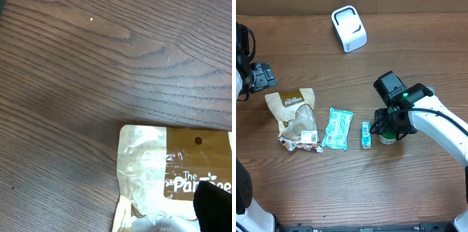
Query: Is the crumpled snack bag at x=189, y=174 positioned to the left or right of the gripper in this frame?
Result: right
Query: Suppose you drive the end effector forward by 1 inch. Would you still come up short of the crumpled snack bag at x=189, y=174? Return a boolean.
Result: true
